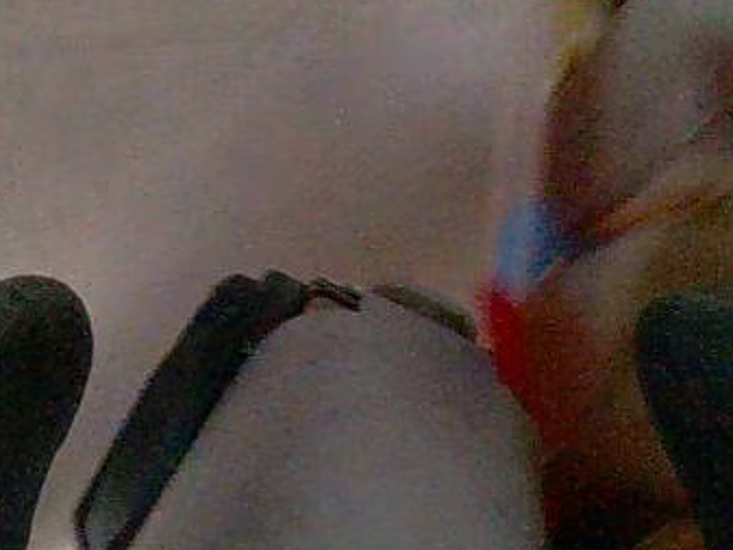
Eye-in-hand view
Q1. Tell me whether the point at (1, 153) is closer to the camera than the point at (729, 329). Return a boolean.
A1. false

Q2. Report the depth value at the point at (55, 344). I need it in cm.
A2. 9.5 centimetres

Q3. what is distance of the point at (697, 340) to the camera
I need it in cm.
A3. 9.0 centimetres

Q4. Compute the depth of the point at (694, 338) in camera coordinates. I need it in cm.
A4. 9.1 centimetres

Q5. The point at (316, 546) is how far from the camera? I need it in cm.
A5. 10.6 centimetres

